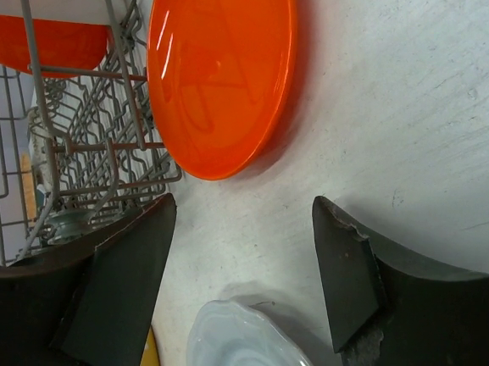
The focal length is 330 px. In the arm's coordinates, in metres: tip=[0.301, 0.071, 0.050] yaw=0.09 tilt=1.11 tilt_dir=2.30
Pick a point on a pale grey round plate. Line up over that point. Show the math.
Pale grey round plate: at (232, 334)
Where the gripper would land: (299, 195)
Error right in the picture: about -0.040 m
Error up in the picture: about -0.090 m
Picture right, in the arm's axes = (cos(yaw), sin(yaw)) = (cos(0.09), sin(0.09)) = (0.996, 0.090)
Picture up, in the arm's axes = (-sin(yaw), cos(yaw)) = (-0.090, 0.996)
Move = error right * picture right + error up * picture up = -0.040 * (0.996, 0.090) + (-0.090) * (-0.090, 0.996) = (-0.032, -0.093) m
Goal = tip + move = (0.301, 0.071) + (-0.032, -0.093) = (0.269, -0.022) m
Length of the move = sqrt((-0.032)^2 + (-0.093)^2) = 0.098 m
Lined up before the move (within 0.02 m)? 0.098 >= 0.02, so no
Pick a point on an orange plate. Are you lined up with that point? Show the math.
Orange plate: at (222, 30)
Where the gripper would land: (299, 195)
Error right in the picture: about -0.058 m
Error up in the picture: about 0.095 m
Picture right, in the arm's axes = (cos(yaw), sin(yaw)) = (cos(0.09), sin(0.09)) = (0.996, 0.090)
Picture up, in the arm's axes = (-sin(yaw), cos(yaw)) = (-0.090, 0.996)
Move = error right * picture right + error up * picture up = -0.058 * (0.996, 0.090) + 0.095 * (-0.090, 0.996) = (-0.066, 0.089) m
Goal = tip + move = (0.301, 0.071) + (-0.066, 0.089) = (0.235, 0.160) m
Length of the move = sqrt((-0.066)^2 + 0.089^2) = 0.111 m
Lined up (within 0.02 m)? 0.111 >= 0.02, so no
